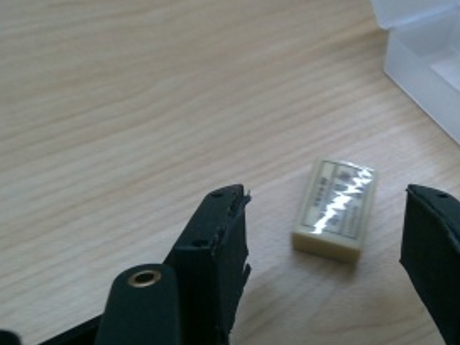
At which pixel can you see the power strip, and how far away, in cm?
I don't see the power strip anywhere in the frame.

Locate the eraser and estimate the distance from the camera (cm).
column 334, row 212, 11.7 cm

